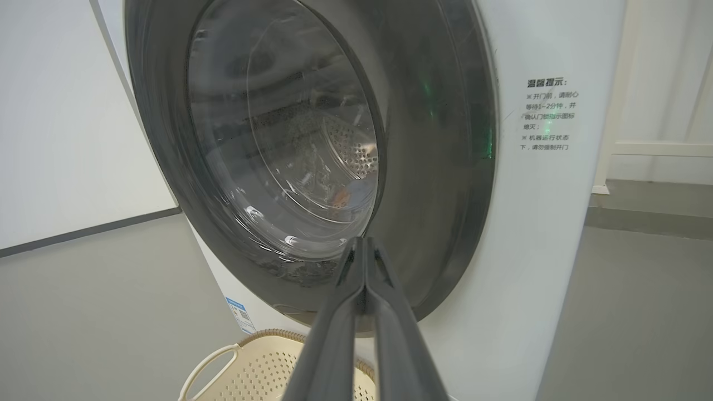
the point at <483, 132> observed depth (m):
0.178
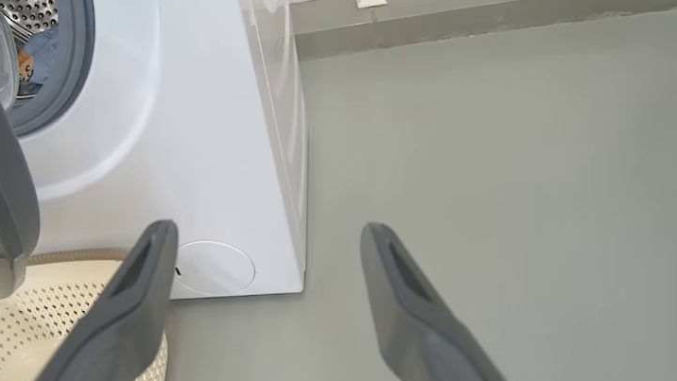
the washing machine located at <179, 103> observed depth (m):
0.413
